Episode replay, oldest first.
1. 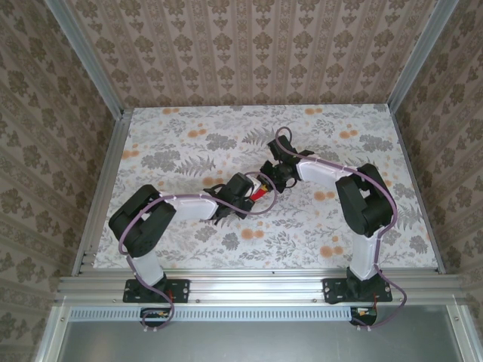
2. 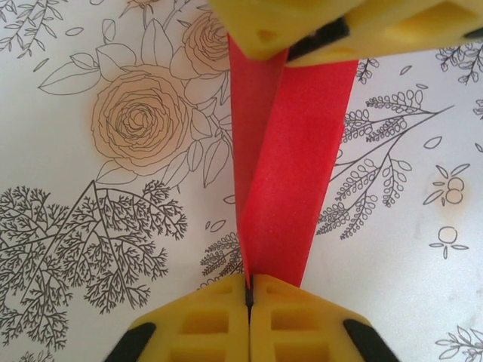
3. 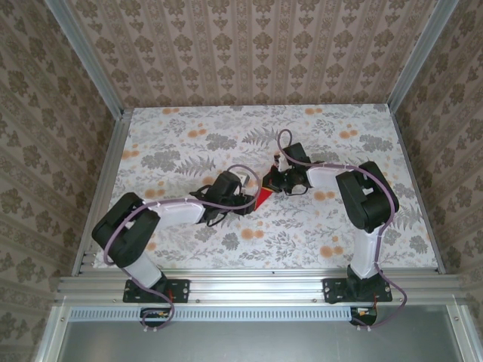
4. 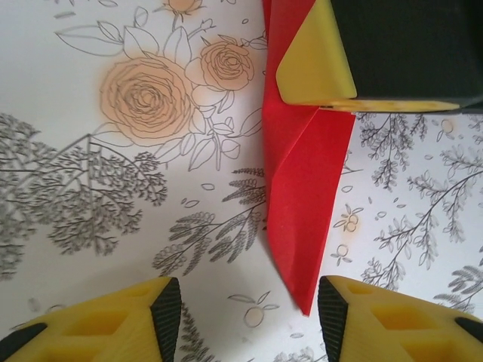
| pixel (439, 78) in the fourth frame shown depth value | 8cm |
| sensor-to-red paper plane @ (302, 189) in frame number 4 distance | 14cm |
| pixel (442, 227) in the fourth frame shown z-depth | 16cm |
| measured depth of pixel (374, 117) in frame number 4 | 16cm |
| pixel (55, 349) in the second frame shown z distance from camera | 10cm |
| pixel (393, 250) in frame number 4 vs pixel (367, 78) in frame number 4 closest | Pixel (367, 78) in frame number 4 |
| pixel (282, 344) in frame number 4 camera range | 12cm |
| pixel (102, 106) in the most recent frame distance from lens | 12cm |
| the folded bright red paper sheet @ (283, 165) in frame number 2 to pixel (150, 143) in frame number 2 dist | 5cm |
